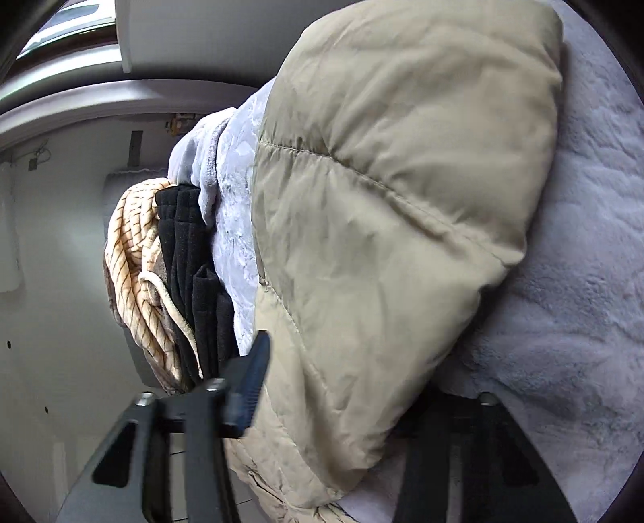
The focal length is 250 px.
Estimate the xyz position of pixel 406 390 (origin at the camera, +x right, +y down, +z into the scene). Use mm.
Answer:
(29, 39, 71)

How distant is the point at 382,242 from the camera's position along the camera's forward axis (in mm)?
80

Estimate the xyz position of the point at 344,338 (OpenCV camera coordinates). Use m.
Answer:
(0.011, 0.027, 0.099)

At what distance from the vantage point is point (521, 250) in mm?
46

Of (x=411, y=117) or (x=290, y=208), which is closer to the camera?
(x=411, y=117)

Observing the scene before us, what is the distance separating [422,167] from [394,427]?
9.1cm

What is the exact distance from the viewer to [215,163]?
0.267 metres

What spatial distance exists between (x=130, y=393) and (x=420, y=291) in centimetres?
211.8

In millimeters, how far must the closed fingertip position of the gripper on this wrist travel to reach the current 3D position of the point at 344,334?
33

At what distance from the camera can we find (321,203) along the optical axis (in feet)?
0.347

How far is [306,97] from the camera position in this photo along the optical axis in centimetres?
9.5

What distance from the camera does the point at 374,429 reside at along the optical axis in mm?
80

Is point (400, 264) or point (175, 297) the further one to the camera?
point (175, 297)

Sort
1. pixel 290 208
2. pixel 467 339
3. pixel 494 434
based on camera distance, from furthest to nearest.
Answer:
pixel 290 208 > pixel 467 339 > pixel 494 434

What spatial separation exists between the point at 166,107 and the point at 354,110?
1.591 m

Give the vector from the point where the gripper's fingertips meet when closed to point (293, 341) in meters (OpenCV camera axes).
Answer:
(-0.016, 0.006, 0.019)

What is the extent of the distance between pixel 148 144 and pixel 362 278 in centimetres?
159.9

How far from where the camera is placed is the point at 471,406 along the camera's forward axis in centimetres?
6.7

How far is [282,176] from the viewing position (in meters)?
0.130

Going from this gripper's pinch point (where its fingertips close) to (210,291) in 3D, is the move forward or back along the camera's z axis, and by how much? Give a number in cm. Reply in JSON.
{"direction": "forward", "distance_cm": 22.3}

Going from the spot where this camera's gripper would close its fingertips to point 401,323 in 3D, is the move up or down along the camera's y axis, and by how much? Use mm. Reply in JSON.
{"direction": "up", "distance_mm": 21}

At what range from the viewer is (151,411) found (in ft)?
0.196

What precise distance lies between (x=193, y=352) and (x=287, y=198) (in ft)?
1.311

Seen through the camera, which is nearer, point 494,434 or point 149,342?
point 494,434

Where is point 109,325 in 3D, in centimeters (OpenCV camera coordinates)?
(-142.9, 36.7, 121.6)

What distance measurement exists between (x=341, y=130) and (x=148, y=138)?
62.64 inches

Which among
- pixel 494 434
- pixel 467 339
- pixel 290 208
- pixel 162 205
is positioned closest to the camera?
pixel 494 434
